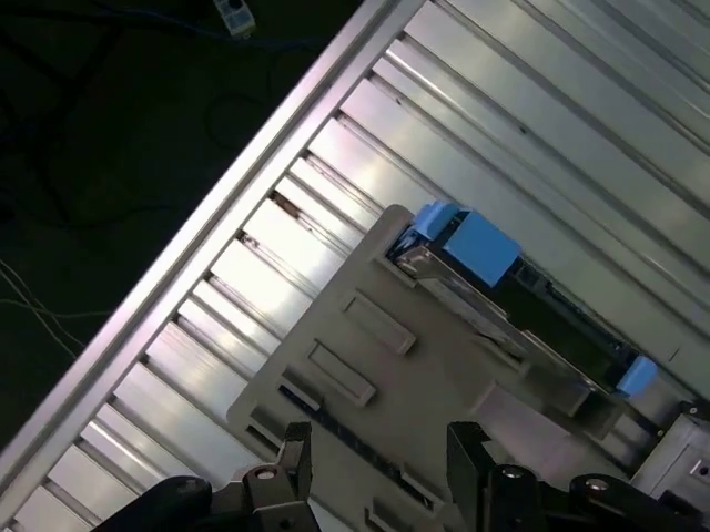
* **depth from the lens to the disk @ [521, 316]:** 181 mm
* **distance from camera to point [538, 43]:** 341 mm
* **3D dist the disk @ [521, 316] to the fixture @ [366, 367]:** 165 mm
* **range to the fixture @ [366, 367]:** 325 mm
